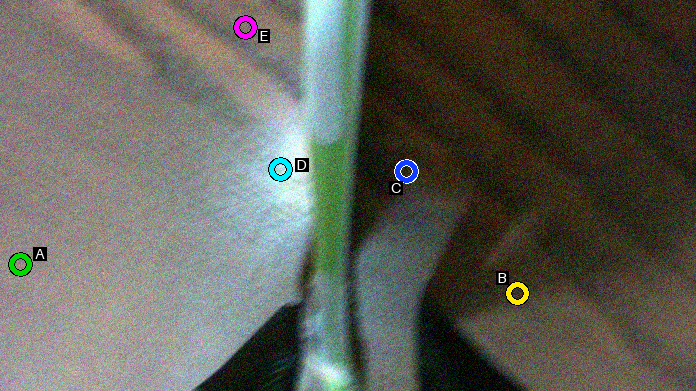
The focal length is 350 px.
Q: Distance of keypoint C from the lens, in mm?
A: About 78 mm
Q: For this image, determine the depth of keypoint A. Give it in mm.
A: About 115 mm
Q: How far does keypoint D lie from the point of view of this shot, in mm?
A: About 83 mm
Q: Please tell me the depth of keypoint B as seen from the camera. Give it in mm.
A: About 88 mm
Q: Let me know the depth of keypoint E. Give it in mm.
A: About 70 mm
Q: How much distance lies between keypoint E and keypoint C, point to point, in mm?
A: About 44 mm
